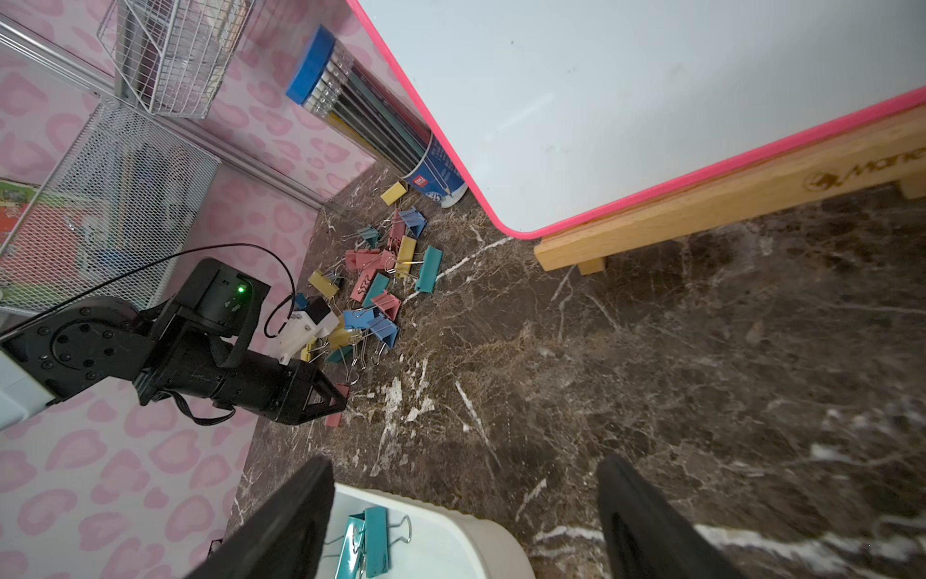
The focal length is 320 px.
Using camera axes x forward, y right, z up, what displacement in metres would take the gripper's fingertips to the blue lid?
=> [0.184, -0.121, 0.245]
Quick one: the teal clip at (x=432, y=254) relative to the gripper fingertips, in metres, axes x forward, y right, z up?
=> [0.302, -0.033, 0.092]
